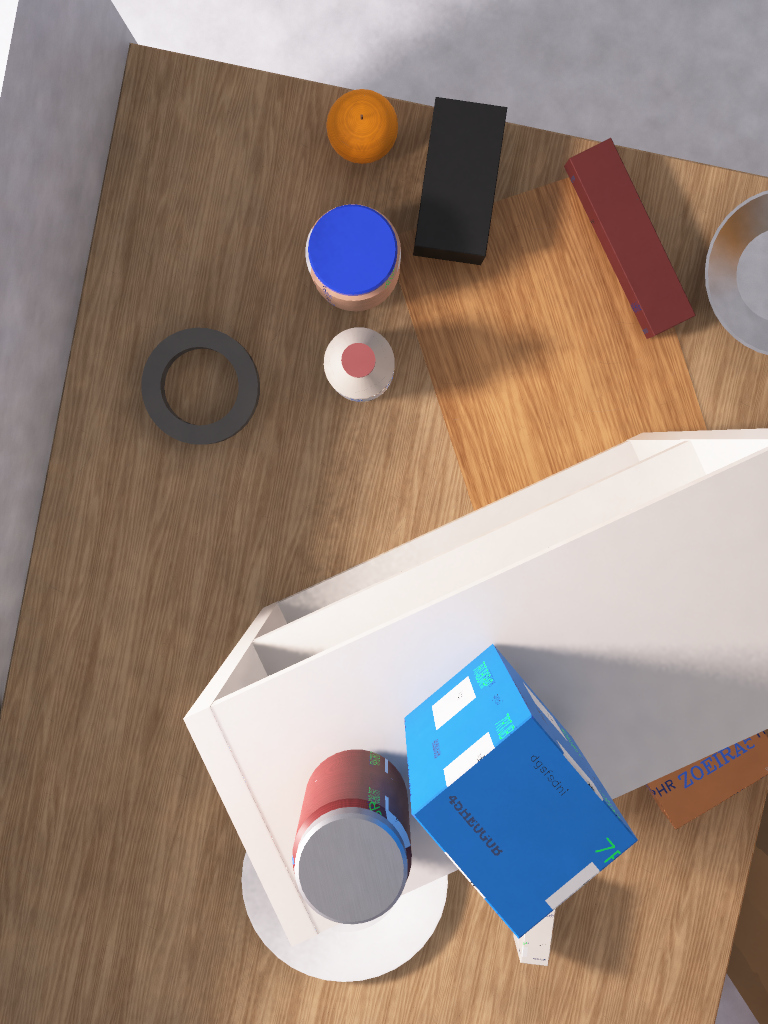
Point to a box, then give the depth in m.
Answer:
(629, 238), 1.241 m

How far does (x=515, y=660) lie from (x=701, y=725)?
0.119 m

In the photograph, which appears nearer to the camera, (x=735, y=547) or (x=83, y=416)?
(x=735, y=547)

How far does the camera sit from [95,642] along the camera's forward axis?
130.1cm

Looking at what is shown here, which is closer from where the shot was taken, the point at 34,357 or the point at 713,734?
the point at 713,734

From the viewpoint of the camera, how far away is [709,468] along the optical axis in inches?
39.48

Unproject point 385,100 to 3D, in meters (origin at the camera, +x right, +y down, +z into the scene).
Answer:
(0.001, -0.388, 1.225)

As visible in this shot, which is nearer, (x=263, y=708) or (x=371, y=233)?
(x=263, y=708)

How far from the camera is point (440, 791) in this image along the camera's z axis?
57.7cm

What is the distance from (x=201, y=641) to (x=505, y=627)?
58.6 centimetres

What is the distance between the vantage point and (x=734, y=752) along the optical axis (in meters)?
1.241

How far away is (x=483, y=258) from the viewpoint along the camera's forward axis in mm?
1232

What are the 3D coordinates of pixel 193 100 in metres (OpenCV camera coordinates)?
(-0.186, -0.403, 1.272)

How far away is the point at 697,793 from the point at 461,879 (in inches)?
10.00

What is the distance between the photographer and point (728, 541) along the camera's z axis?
2.540ft

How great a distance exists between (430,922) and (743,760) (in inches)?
13.68

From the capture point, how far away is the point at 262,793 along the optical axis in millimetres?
782

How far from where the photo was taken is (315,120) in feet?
4.177
